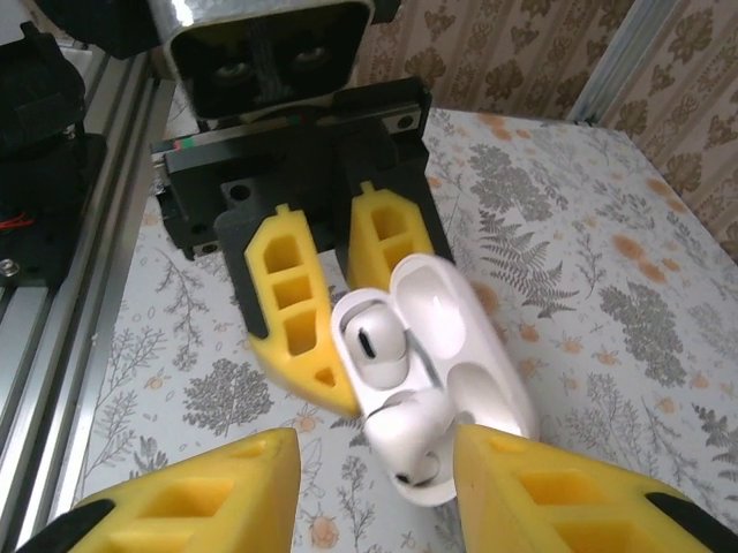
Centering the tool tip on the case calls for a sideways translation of 2.1 cm right.
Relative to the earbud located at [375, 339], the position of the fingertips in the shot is lower.
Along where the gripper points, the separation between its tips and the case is 2.3 cm.
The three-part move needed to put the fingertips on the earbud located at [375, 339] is 0.0 cm left, 0.8 cm up and 2.8 cm forward.
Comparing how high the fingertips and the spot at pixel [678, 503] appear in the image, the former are higher.
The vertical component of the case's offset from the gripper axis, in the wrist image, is 0.6 cm up.
